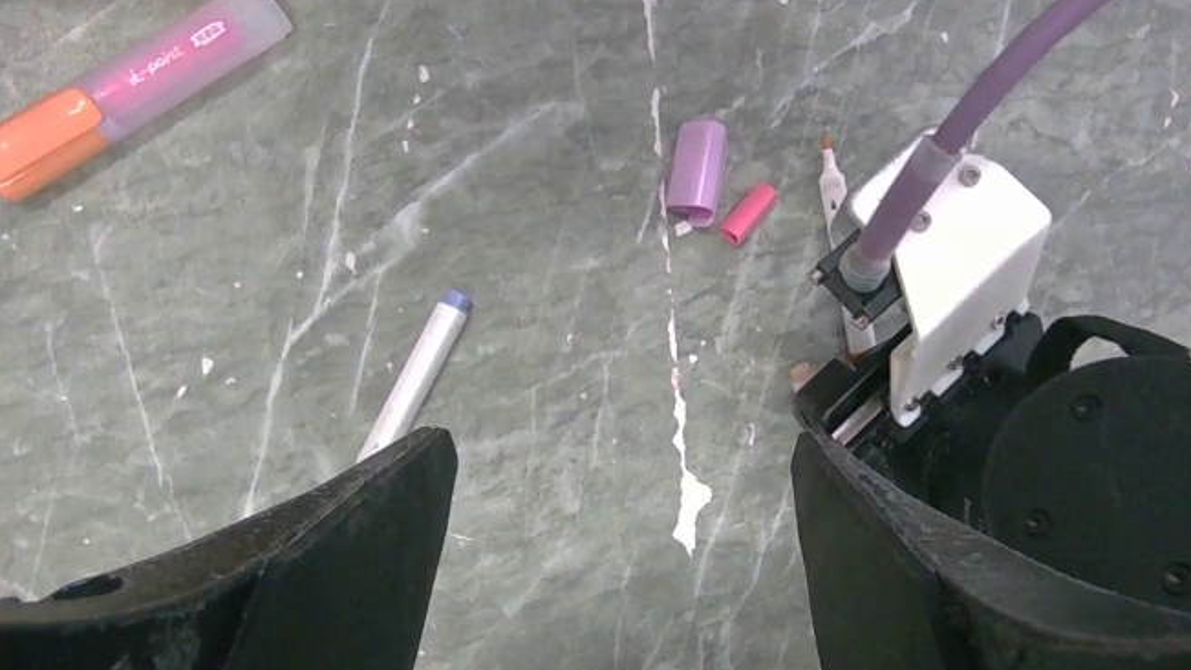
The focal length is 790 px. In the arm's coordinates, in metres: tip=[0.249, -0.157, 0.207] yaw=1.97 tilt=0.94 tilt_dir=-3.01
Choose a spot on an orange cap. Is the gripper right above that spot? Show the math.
Orange cap: pixel (37, 145)
Spot straight below the gripper: (487, 392)
Gap right in the picture: about -0.158 m
Gap up in the picture: about 0.087 m
Picture right, in the arm's axes = (cos(yaw), sin(yaw)) = (cos(1.97), sin(1.97)) = (-0.389, 0.921)
Picture up, in the arm's axes = (-sin(yaw), cos(yaw)) = (-0.921, -0.389)
Move = gap right * picture right + gap up * picture up = -0.158 * (-0.389, 0.921) + 0.087 * (-0.921, -0.389) = (-0.019, -0.179) m
New position = tip + move = (0.249, -0.157) + (-0.019, -0.179) = (0.230, -0.336) m
Distance to move = sqrt((-0.019)^2 + (-0.179)^2) = 0.180 m
Lined up (within 0.02 m)? 0.180 >= 0.02, so no
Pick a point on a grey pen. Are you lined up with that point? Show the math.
Grey pen: pixel (418, 374)
Spot straight below the gripper: (487, 392)
Gap right in the picture: about -0.029 m
Gap up in the picture: about 0.008 m
Picture right, in the arm's axes = (cos(yaw), sin(yaw)) = (cos(1.97), sin(1.97)) = (-0.389, 0.921)
Picture up, in the arm's axes = (-sin(yaw), cos(yaw)) = (-0.921, -0.389)
Move = gap right * picture right + gap up * picture up = -0.029 * (-0.389, 0.921) + 0.008 * (-0.921, -0.389) = (0.004, -0.030) m
New position = tip + move = (0.249, -0.157) + (0.004, -0.030) = (0.253, -0.187) m
Distance to move = sqrt(0.004^2 + (-0.030)^2) = 0.030 m
Lined up (within 0.02 m)? 0.030 >= 0.02, so no
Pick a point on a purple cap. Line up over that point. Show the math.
Purple cap: pixel (697, 169)
Spot straight below the gripper: (487, 392)
Gap right in the picture: about 0.087 m
Gap up in the picture: about 0.097 m
Picture right, in the arm's axes = (cos(yaw), sin(yaw)) = (cos(1.97), sin(1.97)) = (-0.389, 0.921)
Picture up, in the arm's axes = (-sin(yaw), cos(yaw)) = (-0.921, -0.389)
Move = gap right * picture right + gap up * picture up = 0.087 * (-0.389, 0.921) + 0.097 * (-0.921, -0.389) = (-0.123, 0.042) m
New position = tip + move = (0.249, -0.157) + (-0.123, 0.042) = (0.126, -0.115) m
Distance to move = sqrt((-0.123)^2 + 0.042^2) = 0.130 m
Lined up to begin with (within 0.02 m)? 0.130 >= 0.02, so no
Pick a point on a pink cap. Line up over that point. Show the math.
Pink cap: pixel (749, 213)
Spot straight below the gripper: (487, 392)
Gap right in the picture: about 0.116 m
Gap up in the picture: about 0.081 m
Picture right, in the arm's axes = (cos(yaw), sin(yaw)) = (cos(1.97), sin(1.97)) = (-0.389, 0.921)
Picture up, in the arm's axes = (-sin(yaw), cos(yaw)) = (-0.921, -0.389)
Move = gap right * picture right + gap up * picture up = 0.116 * (-0.389, 0.921) + 0.081 * (-0.921, -0.389) = (-0.120, 0.075) m
New position = tip + move = (0.249, -0.157) + (-0.120, 0.075) = (0.129, -0.082) m
Distance to move = sqrt((-0.120)^2 + 0.075^2) = 0.142 m
Lined up to begin with (within 0.02 m)? 0.142 >= 0.02, so no
